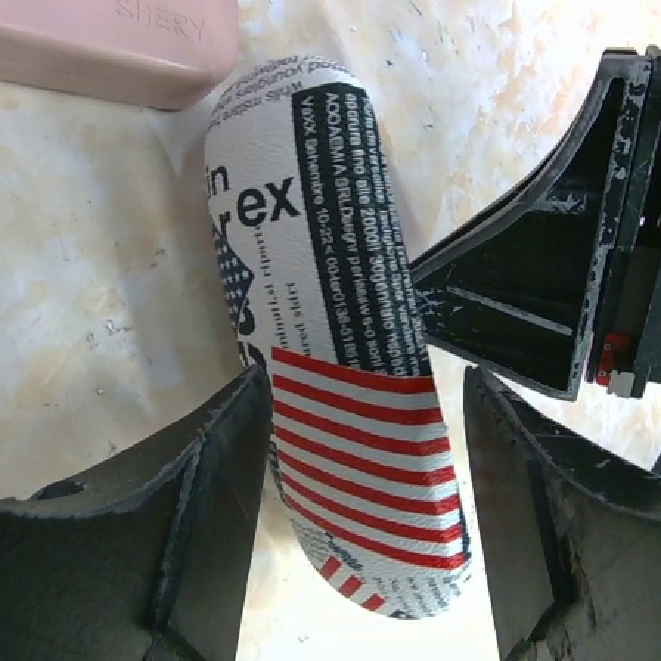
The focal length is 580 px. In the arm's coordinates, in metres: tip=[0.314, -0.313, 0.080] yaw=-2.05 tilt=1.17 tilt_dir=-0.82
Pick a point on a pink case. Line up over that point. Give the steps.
Pink case: at (126, 27)
Going straight down, the gripper lands at: (368, 382)
Error right in the picture ≈ -0.060 m
Error up in the picture ≈ 0.093 m
Picture right, in the arm's axes = (cos(yaw), sin(yaw)) = (cos(-2.05), sin(-2.05)) = (-0.461, -0.887)
Picture up, in the arm's axes = (-sin(yaw), cos(yaw)) = (0.887, -0.461)
Move = error right * picture right + error up * picture up = -0.060 * (-0.461, -0.887) + 0.093 * (0.887, -0.461) = (0.110, 0.010) m
Target = tip + move = (0.314, -0.313) + (0.110, 0.010) = (0.424, -0.303) m
Length of the move = sqrt(0.110^2 + 0.010^2) = 0.110 m
Lined up before moving (within 0.02 m)? 0.110 >= 0.02, so no
